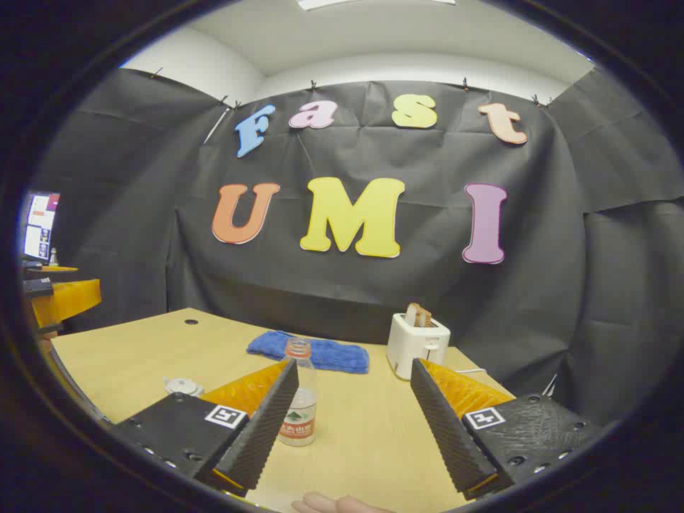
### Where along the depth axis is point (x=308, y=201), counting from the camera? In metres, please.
0.848 m.

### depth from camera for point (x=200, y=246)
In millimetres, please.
967 mm.

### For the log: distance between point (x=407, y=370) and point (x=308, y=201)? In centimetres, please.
72.7 cm.

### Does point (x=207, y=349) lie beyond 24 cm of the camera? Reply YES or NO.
YES.

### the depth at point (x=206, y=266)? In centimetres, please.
95.1 cm.

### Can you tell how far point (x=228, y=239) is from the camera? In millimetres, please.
934 mm.

